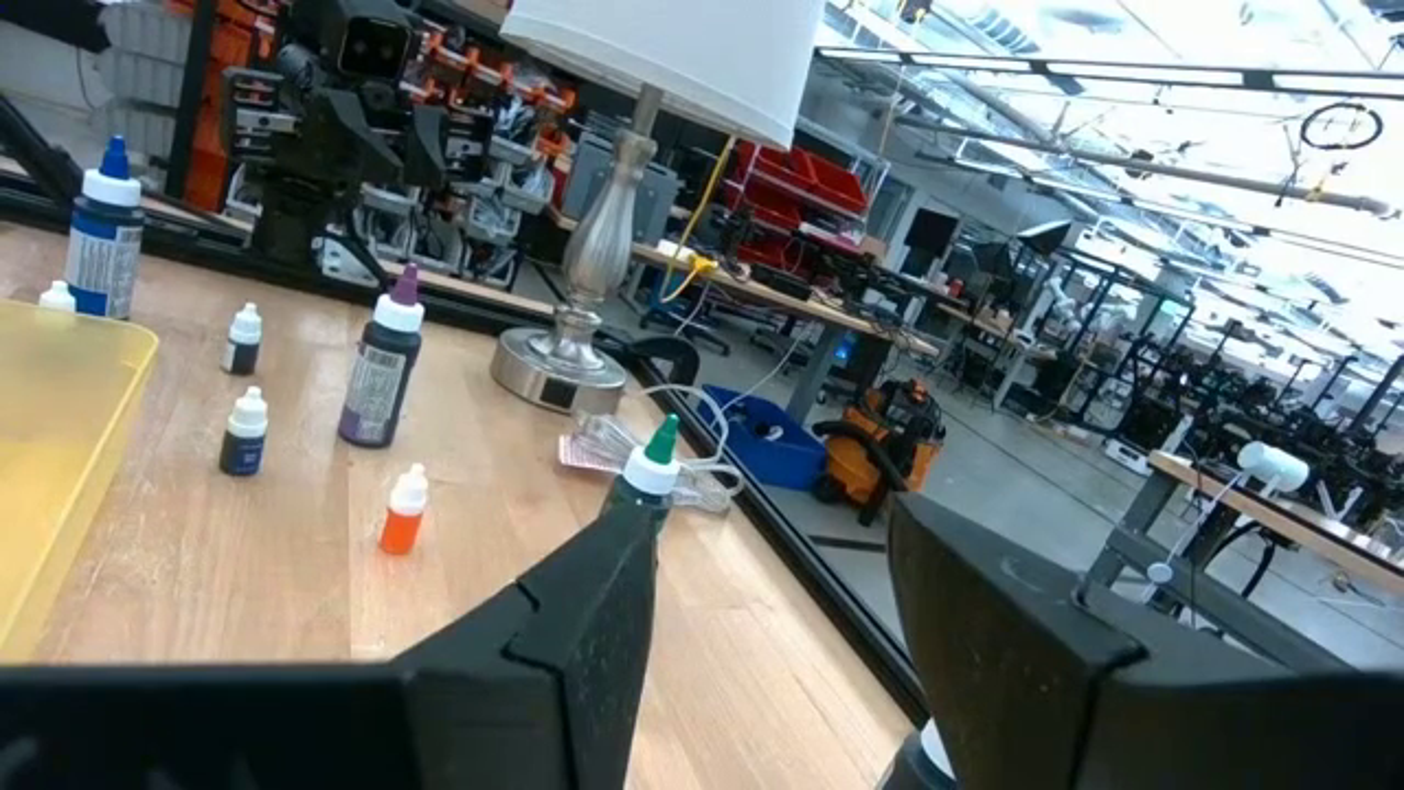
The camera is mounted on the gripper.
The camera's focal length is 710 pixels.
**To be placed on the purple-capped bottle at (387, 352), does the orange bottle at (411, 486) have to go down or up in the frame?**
up

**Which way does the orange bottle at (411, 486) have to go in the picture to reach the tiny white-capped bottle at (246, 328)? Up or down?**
up

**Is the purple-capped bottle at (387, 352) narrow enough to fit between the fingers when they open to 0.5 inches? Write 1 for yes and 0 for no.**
0

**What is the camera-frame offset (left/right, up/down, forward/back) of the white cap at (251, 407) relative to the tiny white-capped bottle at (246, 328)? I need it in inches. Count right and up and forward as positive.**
[2.5, -2.0, -3.7]

